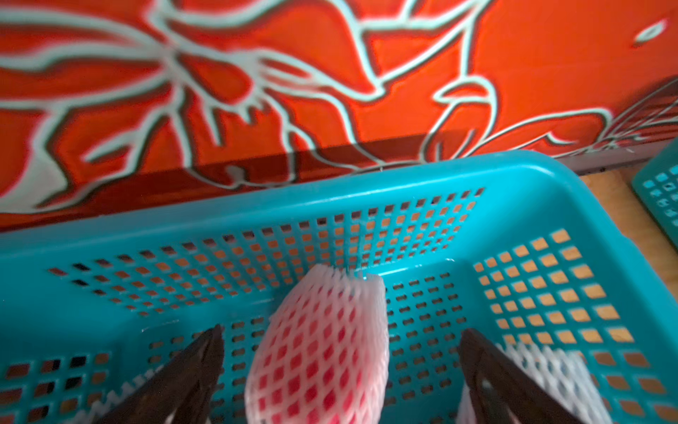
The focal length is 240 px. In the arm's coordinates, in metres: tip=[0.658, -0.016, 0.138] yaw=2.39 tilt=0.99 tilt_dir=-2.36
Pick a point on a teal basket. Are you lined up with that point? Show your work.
Teal basket: at (495, 248)
Where the gripper would land, going straight down: (339, 342)
Offset right in the image ≈ 0.124 m
Offset up in the image ≈ 0.061 m
Image right, in the arm's axes = (cos(yaw), sin(yaw)) = (cos(2.39), sin(2.39)) = (-0.731, 0.683)
Image up, in the arm's axes = (-sin(yaw), cos(yaw)) = (-0.683, -0.731)
Move = offset right × image right + offset up × image up = 0.124 × (-0.731, 0.683) + 0.061 × (-0.683, -0.731) = (-0.132, 0.040) m
Target = tip + move = (0.658, -0.016) + (-0.132, 0.040) = (0.526, 0.024) m
Length of the move = √((-0.132)² + 0.040²) = 0.138 m
Lined up (within 0.02 m)? 0.138 ≥ 0.02, so no
